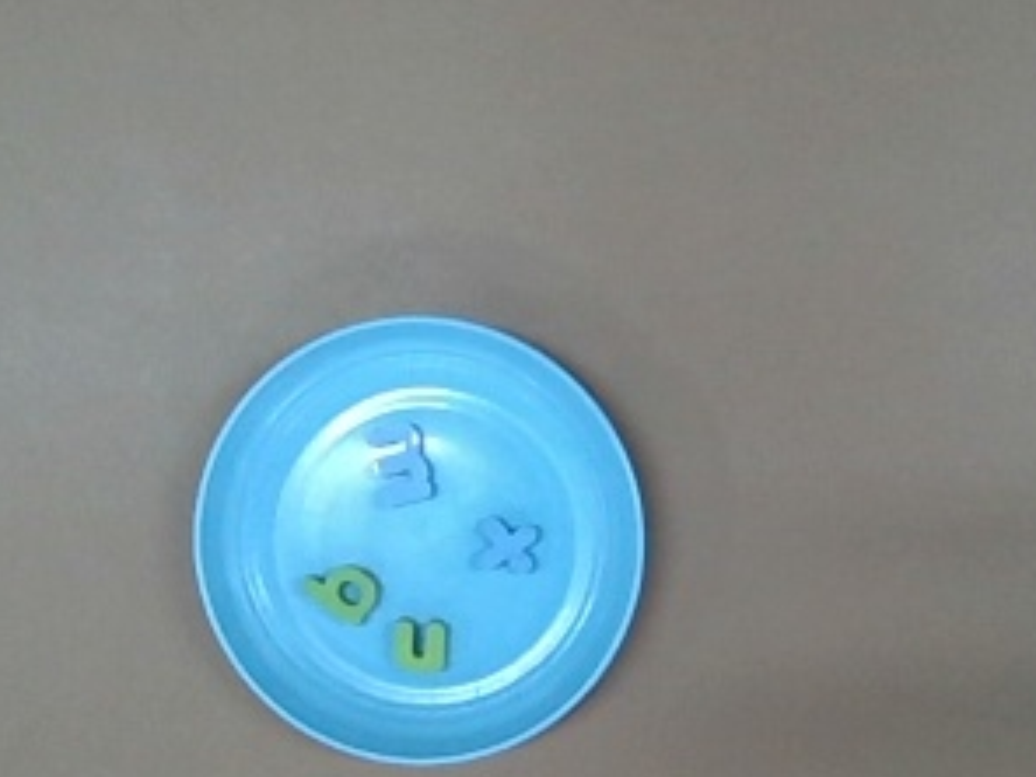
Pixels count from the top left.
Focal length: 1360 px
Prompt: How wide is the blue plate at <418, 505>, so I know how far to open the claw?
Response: about 19.8 centimeters

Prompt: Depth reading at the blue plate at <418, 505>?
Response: about 61.9 centimeters

